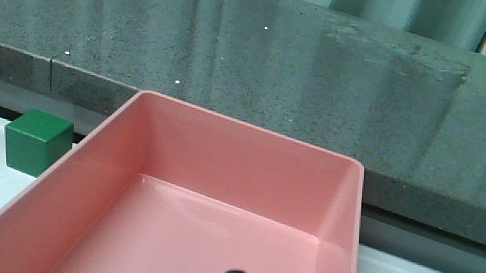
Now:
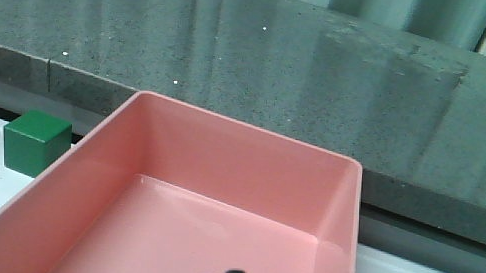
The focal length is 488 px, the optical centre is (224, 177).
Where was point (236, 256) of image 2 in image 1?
[237, 256]
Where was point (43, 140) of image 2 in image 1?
[45, 139]
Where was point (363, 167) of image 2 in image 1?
[364, 168]
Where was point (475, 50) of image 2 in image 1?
[477, 51]
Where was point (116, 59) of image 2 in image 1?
[118, 59]
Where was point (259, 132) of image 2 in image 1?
[261, 132]
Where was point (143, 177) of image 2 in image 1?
[144, 177]
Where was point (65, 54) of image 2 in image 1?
[67, 53]
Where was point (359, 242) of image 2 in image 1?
[360, 242]
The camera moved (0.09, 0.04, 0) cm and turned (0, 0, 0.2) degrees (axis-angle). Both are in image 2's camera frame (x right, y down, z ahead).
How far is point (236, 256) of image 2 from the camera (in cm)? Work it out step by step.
In image 1: (237, 256)
Lens distortion: small
Corrected for the turn = (237, 256) rotated by (0, 0, -0.2) degrees = (237, 256)
Shift in x = 237 - 236 = 1 px, too small to triangulate
Estimated depth ≈ 47.0 cm
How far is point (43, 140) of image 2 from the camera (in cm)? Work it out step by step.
In image 1: (45, 139)
Lens distortion: small
Corrected for the turn = (45, 139) rotated by (0, 0, -0.2) degrees = (45, 140)
Shift in x = 45 - 43 = 2 px, too small to triangulate
Estimated depth ≈ 48.1 cm
